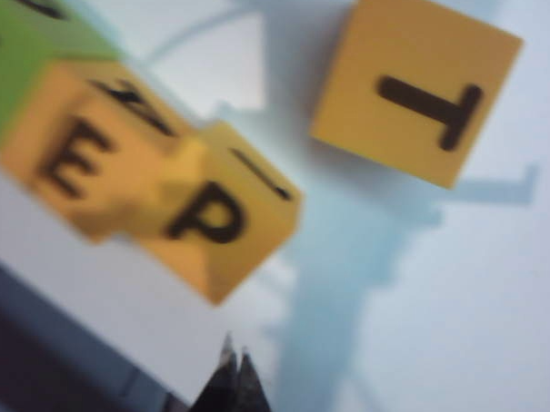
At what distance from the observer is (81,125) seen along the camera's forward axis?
14.9 cm

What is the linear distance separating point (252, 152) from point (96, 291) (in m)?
0.124

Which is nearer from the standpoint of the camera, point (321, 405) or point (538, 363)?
point (538, 363)

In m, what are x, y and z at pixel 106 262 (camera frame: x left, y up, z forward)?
(0.091, -0.031, 0.226)

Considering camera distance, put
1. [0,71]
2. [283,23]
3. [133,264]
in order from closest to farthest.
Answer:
[0,71]
[283,23]
[133,264]

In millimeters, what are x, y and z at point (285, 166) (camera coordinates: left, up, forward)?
(-5, 19, 196)

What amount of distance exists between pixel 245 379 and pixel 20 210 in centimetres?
19.1

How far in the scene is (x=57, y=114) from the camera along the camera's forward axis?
0.489 feet

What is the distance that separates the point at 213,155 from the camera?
14.8 centimetres

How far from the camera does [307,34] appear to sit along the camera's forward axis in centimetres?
17.5

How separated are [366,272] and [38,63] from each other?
16.7 cm

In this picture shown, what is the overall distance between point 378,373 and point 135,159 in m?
0.171

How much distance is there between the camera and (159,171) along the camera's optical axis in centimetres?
15.2

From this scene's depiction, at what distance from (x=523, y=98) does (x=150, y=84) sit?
0.163 m

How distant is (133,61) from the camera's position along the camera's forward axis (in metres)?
0.188

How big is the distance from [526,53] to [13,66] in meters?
0.196

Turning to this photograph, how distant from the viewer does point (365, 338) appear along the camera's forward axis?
0.727 ft

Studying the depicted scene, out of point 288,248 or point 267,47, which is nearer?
point 267,47

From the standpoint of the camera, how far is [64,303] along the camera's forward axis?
238 mm

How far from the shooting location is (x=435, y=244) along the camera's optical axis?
20.0 centimetres

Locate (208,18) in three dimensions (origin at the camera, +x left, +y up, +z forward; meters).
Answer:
(0.028, 0.081, 0.178)

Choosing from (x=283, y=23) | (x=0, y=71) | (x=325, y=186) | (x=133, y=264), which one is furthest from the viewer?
(x=133, y=264)

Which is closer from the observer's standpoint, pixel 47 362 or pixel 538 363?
pixel 538 363
